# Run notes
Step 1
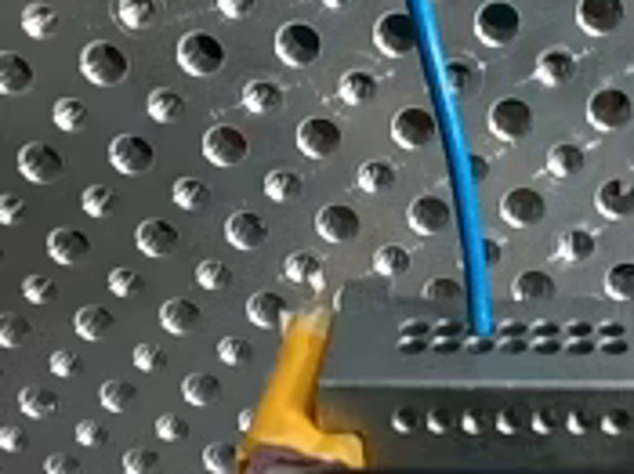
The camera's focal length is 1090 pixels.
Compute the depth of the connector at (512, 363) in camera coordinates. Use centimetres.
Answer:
Its depth is about 11.5 cm.
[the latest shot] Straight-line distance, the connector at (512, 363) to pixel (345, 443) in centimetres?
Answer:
~2.0 cm
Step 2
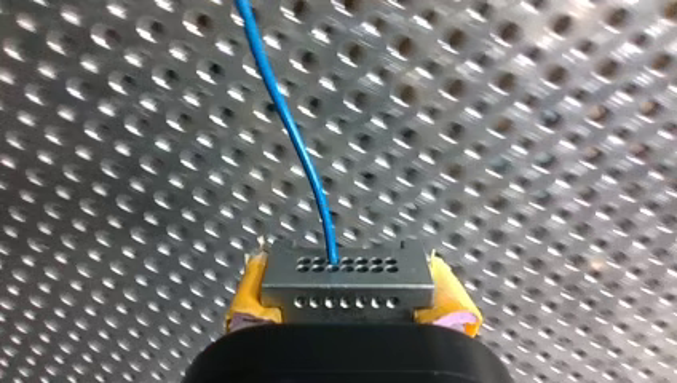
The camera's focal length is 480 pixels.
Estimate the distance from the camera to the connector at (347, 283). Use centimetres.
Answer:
The camera is 11.4 cm from the connector at (347, 283).
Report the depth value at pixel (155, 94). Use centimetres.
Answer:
I'd estimate 21.2 cm.
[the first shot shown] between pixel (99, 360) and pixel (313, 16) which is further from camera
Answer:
Farther: pixel (99, 360)
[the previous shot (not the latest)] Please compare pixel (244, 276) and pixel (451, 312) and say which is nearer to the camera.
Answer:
Should be pixel (451, 312).
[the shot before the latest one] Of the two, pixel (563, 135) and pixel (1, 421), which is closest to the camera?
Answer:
Pixel (563, 135) is closer.
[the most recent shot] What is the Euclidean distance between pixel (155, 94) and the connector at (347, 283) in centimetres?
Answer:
About 14.4 cm.
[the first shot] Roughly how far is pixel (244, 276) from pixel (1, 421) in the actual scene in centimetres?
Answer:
Straight line: 7.6 cm.
